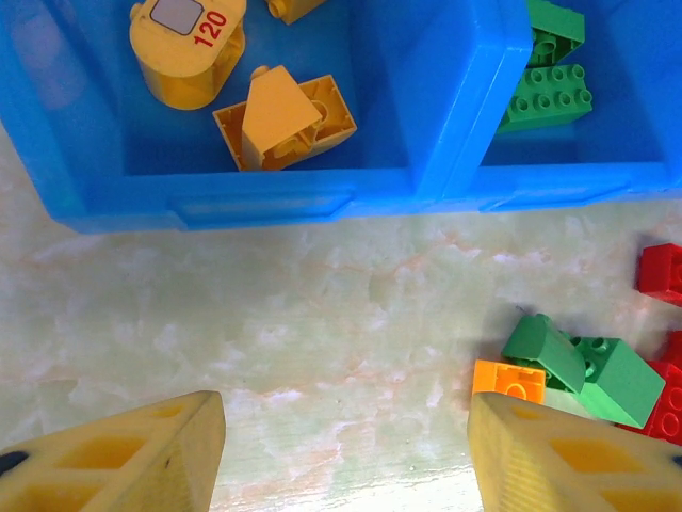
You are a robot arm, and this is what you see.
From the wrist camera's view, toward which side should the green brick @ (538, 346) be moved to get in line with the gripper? left
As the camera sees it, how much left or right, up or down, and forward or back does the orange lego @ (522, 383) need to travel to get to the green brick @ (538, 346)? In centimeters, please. 1.1 right, 1.9 up, 0.5 forward
